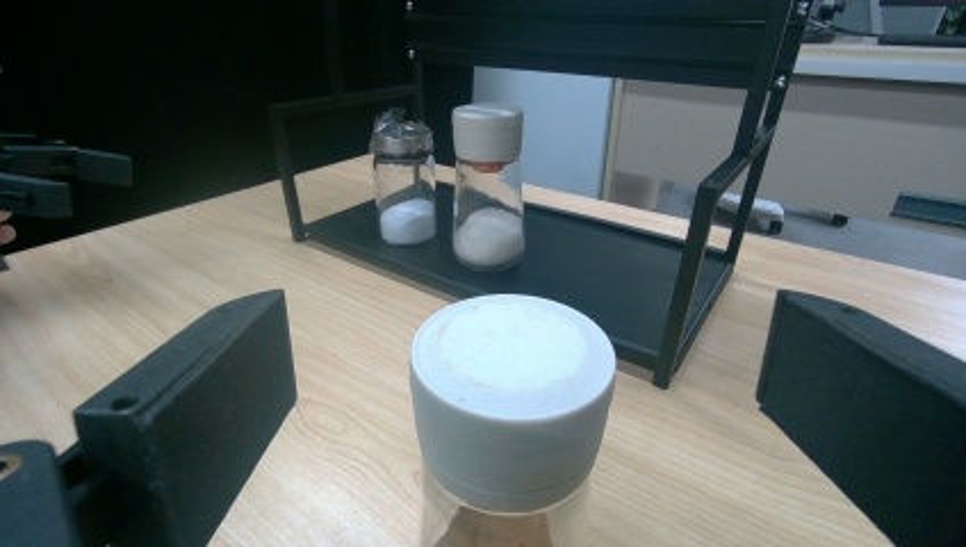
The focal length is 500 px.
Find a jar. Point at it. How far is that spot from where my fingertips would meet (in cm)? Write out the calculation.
Where the fingertips would meet: at (522, 302), depth ≈ 11.2 cm
Jar: at (513, 399), depth ≈ 11.8 cm
Forward = object depth - fingertip depth = 11.8 - 11.2 = 0.6 cm
Right of the fingertips ≈ -0.1 cm
Down from the fingertips ≈ 2.4 cm
Straight-line distance = √(forward² + right² + down²) = √(0.6² + (-0.1)² + 2.4²) = 2.5 cm
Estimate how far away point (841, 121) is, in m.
1.420
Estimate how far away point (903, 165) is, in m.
1.383
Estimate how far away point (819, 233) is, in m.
2.184
